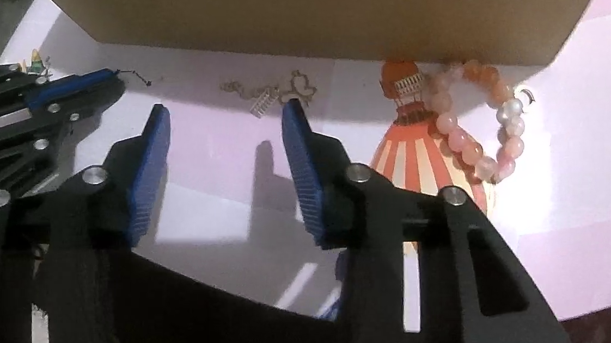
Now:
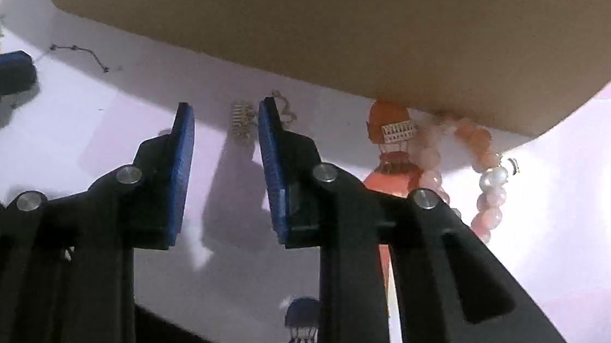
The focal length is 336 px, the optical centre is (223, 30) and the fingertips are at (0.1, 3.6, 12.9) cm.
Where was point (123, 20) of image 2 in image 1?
[157, 39]
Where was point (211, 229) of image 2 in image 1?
[261, 200]
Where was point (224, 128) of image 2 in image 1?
[256, 110]
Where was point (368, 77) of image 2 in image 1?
[376, 41]
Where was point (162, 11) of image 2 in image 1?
[188, 24]
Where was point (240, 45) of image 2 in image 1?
[255, 37]
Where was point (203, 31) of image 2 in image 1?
[222, 32]
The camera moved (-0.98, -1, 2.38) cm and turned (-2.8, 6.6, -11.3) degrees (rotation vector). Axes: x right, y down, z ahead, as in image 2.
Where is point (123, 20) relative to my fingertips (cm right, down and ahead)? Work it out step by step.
In image 1: (157, 39)
Lens distortion: small
Without the rotation = (157, 39) rotated by (2.8, -6.6, 11.3) degrees = (117, 5)
Parallax in y = 5 - 20 = -15 px
Pixels from centre = 5 - 30 = -25 px
Depth = (focal length * move down - pixels from centre * move ahead) / parallax = (336 * (-1) - (-25) * 2.38) / (-15) = (-336 - (-59.5)) / (-15) = -276.5 / (-15) = 18.4 cm
Right of the camera = (x - centre x) * depth / focal length = (123 - 223) * 18.4 / 336 = -5.5 cm
Down from the camera = (y - centre y) * depth / focal length = (20 - 30) * 18.4 / 336 = -0.5 cm
From the fingertips = (right, down, depth) - fingertips = (-5.5, -0.5, 18.4) - (0.1, 3.6, 12.9) = (-5.6, -4.1, 5.5) cm
Between the fingers? no
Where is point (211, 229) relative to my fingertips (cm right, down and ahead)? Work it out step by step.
In image 1: (261, 200)
Lens distortion: too large to triangulate
Depth by eye ~ 11.8 cm
Right of the camera ~ -0.5 cm
Down from the camera ~ 8.0 cm
From the fingertips = (right, down, depth) - fingertips = (-0.5, 8.0, 11.8) - (0.1, 3.6, 12.9) = (-0.6, 4.4, -1.1) cm
Between the fingers? no
